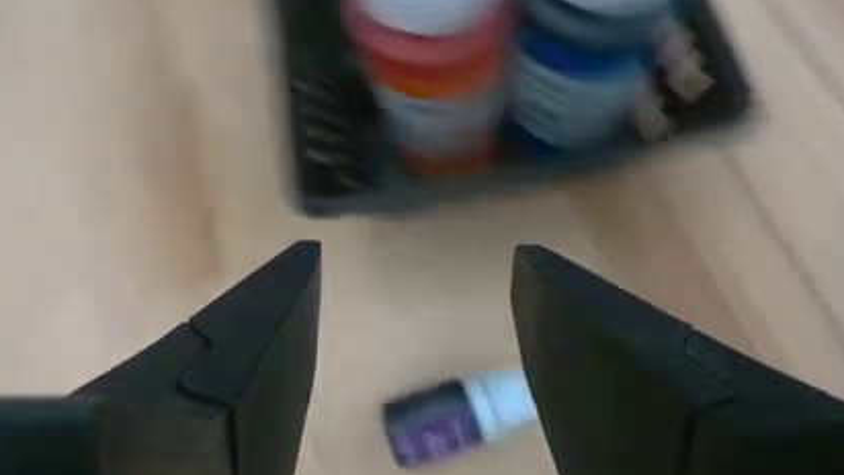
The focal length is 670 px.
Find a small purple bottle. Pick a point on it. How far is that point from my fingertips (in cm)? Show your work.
Where the fingertips would meet: pixel (432, 266), depth ≈ 10.9 cm
Small purple bottle: pixel (457, 416), depth ≈ 17.5 cm
Forward = object depth - fingertip depth = 17.5 - 10.9 = 6.6 cm
Right of the fingertips ≈ 1.3 cm
Down from the fingertips ≈ 5.1 cm
Straight-line distance = sqrt(forward^2 + right^2 + down^2) = sqrt(6.6^2 + 1.3^2 + 5.1^2) = 8.4 cm
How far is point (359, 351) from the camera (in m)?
0.201
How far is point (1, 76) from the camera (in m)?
0.261
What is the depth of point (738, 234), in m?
0.198
